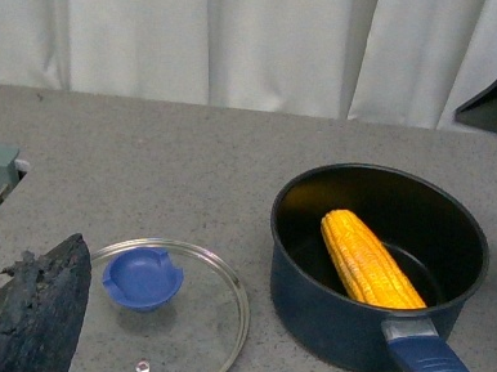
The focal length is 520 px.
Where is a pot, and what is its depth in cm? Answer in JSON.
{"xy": [438, 245], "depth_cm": 45.1}
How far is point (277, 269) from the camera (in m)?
0.400
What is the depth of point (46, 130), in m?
0.659
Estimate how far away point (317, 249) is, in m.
0.486
